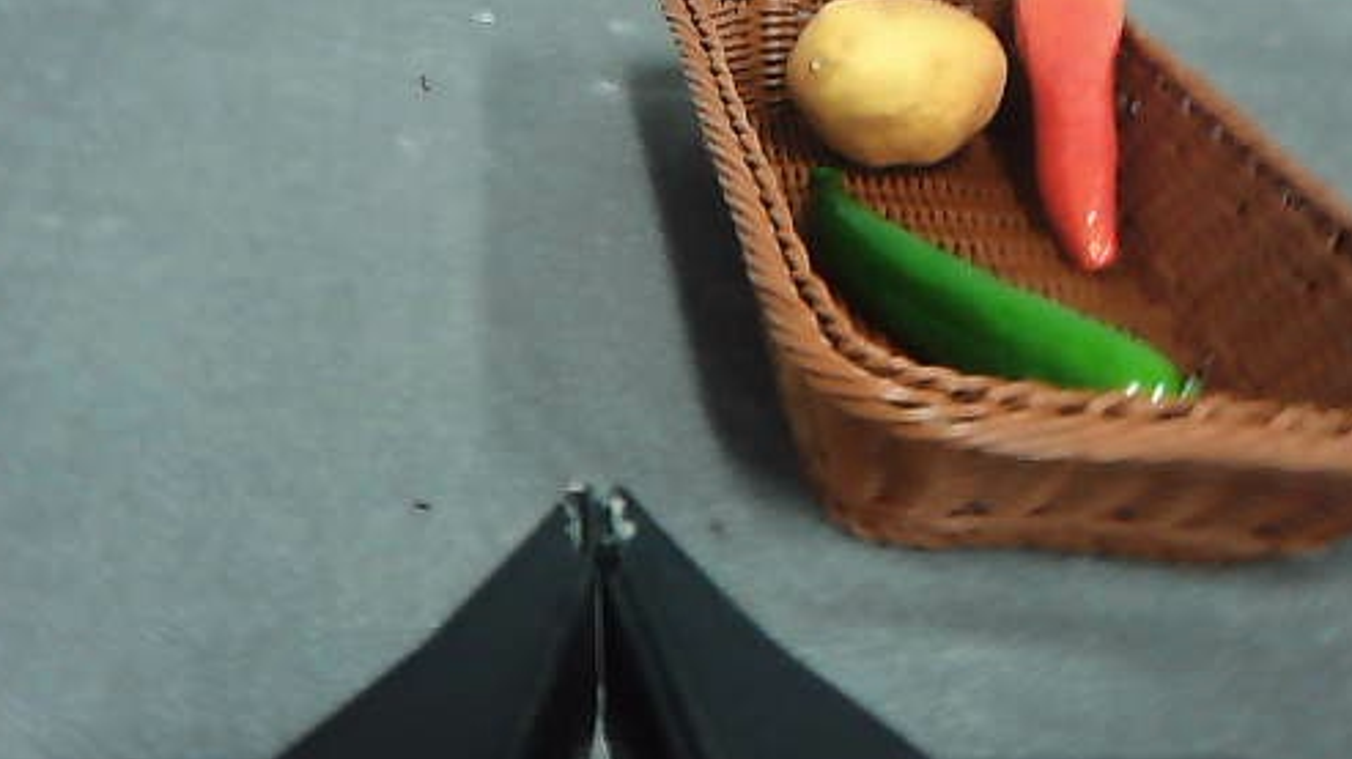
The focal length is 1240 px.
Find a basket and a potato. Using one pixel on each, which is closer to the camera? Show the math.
Basket: at (933, 442), depth ~ 25.9 cm
Potato: at (898, 75), depth ~ 42.7 cm
Comparison: 25.9 < 42.7
Closer: basket
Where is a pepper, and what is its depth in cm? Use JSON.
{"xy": [974, 305], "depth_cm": 34.2}
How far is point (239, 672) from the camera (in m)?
0.25
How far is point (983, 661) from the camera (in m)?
0.29
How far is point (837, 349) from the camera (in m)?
0.27
